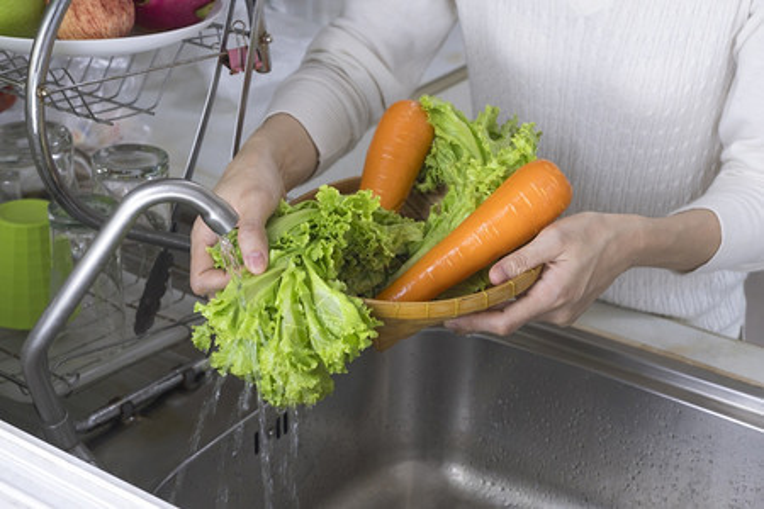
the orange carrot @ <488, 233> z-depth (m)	1.29
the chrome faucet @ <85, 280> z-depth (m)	1.16
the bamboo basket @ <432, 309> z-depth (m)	1.20
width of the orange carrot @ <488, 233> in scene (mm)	44
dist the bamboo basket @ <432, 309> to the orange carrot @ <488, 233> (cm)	12
